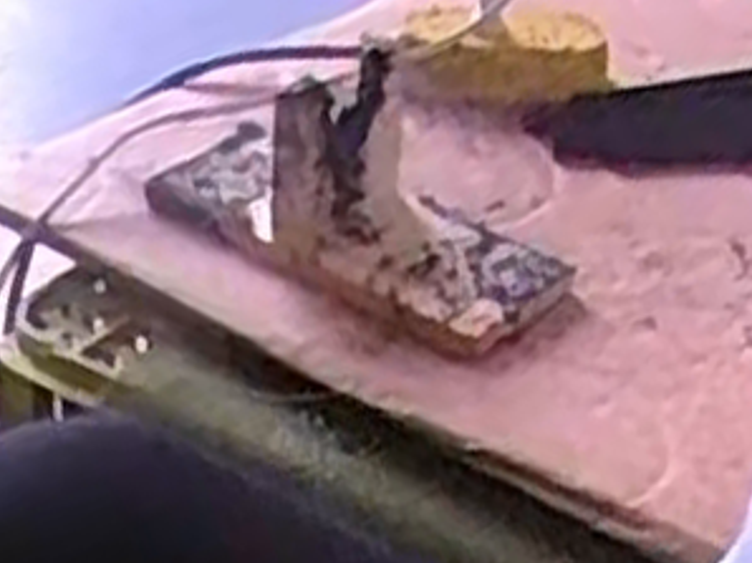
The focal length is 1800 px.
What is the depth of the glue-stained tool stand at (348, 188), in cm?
84.1
